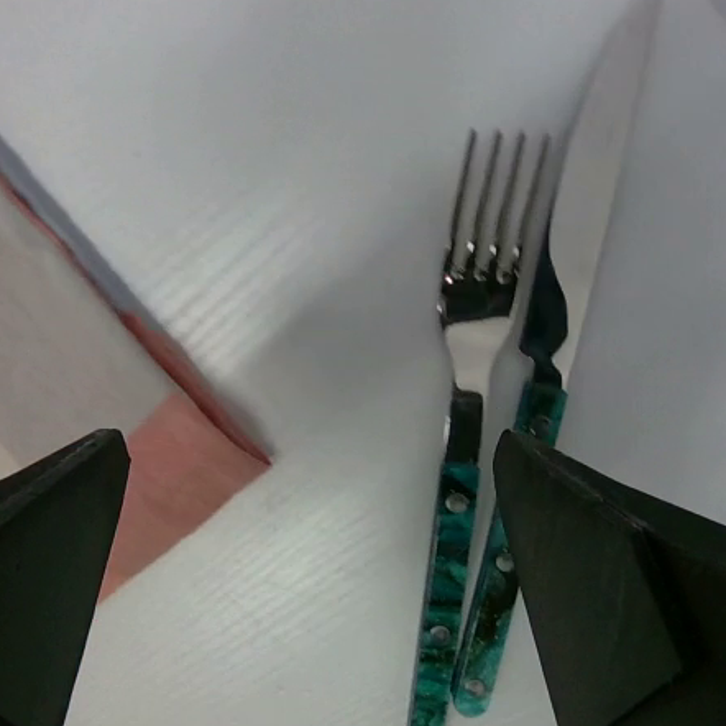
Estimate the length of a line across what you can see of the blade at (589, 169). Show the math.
Actual size ~ 1.6 cm
Endpoints: (566, 164), (619, 176)
Apparent size = sqrt((619 - 566)**2 + (176 - 164)**2) = 54 px
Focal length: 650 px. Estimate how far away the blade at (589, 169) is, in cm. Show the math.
Distance from the camera = focal length * actual size / apparent size = 650 * 1.6 / 54 = 19.3 cm
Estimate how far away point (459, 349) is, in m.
0.20
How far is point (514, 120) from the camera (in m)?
0.19
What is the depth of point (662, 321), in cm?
19.6
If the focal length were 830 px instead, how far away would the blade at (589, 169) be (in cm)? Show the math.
Distance from the camera = focal length * actual size / apparent size = 830 * 1.6 / 54 = 24.6 cm
